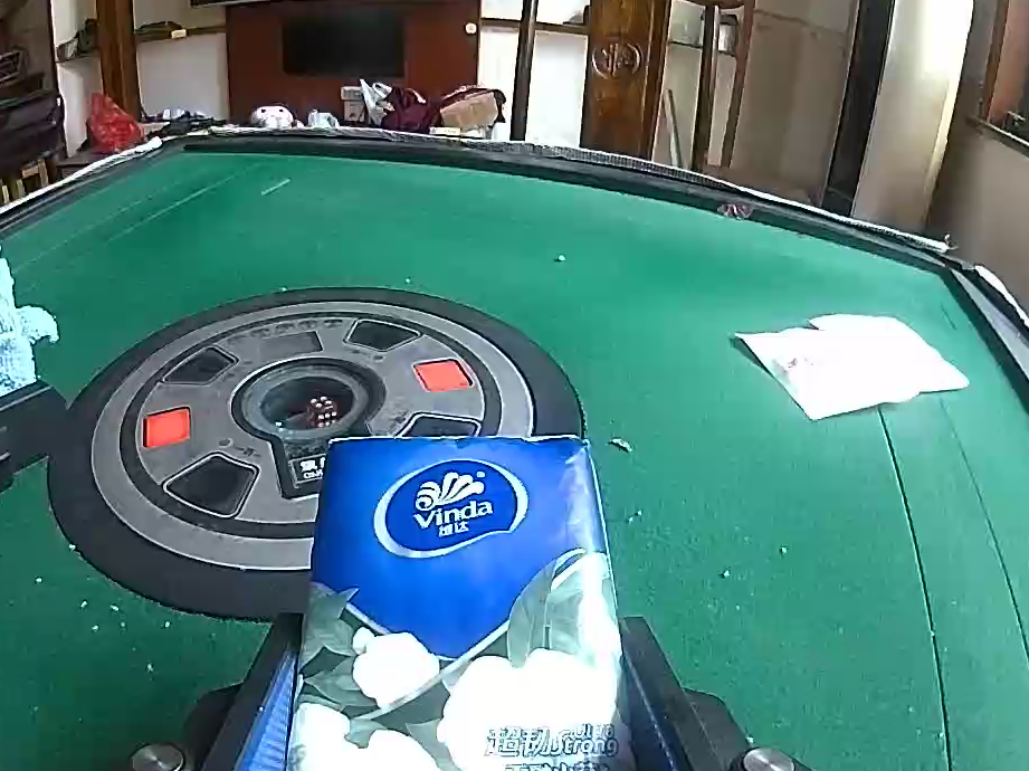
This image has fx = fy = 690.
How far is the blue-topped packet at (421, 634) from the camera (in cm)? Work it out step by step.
Actual span ≈ 5.0 cm
Endpoints: (304, 632), (619, 640)
Span in the image = sqrt((619 - 304)^2 + (640 - 632)^2) = 315 px
Depth = focal length * actual span / span in the image = 690 * 5.0 / 315 = 11.0 cm
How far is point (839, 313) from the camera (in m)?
0.40
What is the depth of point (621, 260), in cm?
43.8
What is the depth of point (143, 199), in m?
0.54
